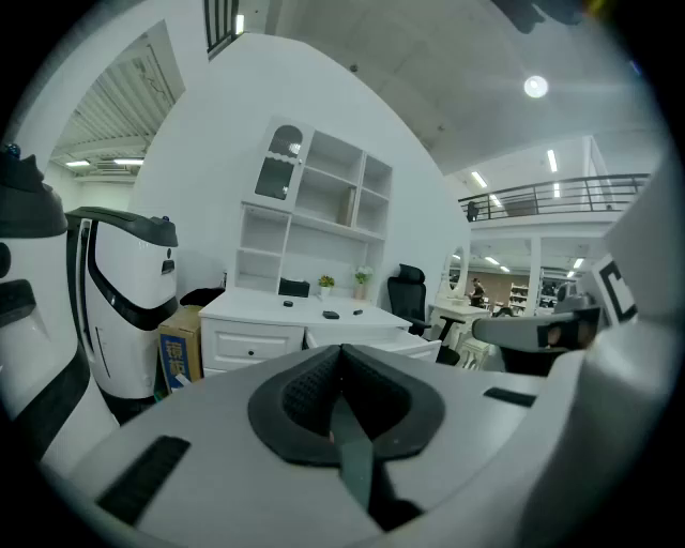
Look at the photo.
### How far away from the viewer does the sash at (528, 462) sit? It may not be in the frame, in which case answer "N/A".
N/A

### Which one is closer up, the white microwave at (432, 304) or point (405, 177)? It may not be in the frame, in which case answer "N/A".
N/A

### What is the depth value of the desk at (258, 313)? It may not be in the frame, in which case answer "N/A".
596 mm

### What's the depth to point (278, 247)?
1091 mm

